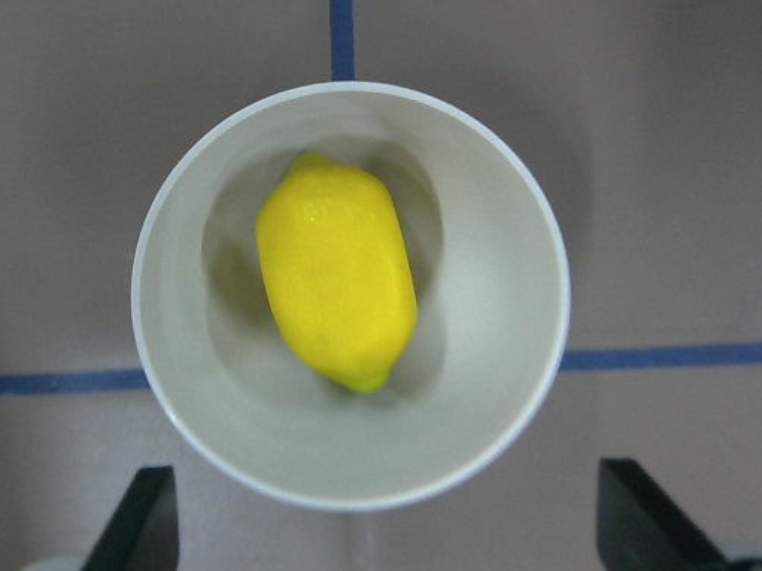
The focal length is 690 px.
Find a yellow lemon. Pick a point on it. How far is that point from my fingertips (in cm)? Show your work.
Where the fingertips would meet: pixel (382, 477), depth ≈ 16.0 cm
Yellow lemon: pixel (333, 257), depth ≈ 27.2 cm
Ahead = object depth - fingertip depth = 27.2 - 16.0 = 11.2 cm
Right of the fingertips ≈ -1.1 cm
Down from the fingertips ≈ -4.6 cm
Total distance = √(ahead² + right² + down²) = √(11.2² + (-1.1)² + (-4.6)²) = 12.2 cm
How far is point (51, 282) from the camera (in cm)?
33.4
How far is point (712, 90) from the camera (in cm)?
31.2
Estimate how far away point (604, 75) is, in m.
0.31
